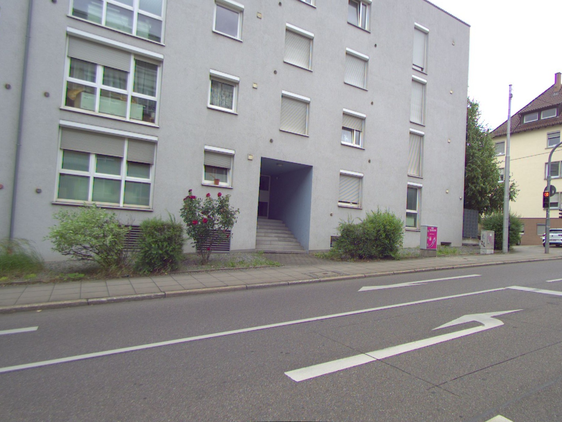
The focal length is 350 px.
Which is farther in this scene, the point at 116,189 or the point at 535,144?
the point at 535,144

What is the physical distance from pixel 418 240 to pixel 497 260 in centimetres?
311

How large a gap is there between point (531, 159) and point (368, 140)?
27.8 metres

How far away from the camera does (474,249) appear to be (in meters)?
16.5

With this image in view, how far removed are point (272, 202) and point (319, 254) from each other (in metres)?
5.04

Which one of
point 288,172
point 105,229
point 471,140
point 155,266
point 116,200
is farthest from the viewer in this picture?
point 471,140

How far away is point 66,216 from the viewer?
9248mm

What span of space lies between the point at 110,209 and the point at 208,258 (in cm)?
344

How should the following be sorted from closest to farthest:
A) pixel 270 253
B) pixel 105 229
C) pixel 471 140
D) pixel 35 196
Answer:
pixel 105 229 → pixel 35 196 → pixel 270 253 → pixel 471 140

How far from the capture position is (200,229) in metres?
11.0

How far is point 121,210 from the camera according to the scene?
448 inches

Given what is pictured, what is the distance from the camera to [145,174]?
12013 mm

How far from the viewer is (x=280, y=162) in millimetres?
15123

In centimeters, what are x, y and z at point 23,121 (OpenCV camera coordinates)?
(-736, -245, 1017)

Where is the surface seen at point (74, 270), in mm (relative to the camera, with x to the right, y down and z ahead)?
(-4975, 1384, 8515)

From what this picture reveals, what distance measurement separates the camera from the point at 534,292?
7.16 metres

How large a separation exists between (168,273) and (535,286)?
9.07 meters

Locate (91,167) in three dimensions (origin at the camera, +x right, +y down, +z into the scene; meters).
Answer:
(-5.97, -1.31, 11.15)

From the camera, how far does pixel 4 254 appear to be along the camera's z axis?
8639mm

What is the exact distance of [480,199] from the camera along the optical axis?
2111cm

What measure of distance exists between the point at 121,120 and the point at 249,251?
6115mm

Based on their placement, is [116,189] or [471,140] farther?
[471,140]

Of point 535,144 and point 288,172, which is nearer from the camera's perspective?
point 288,172
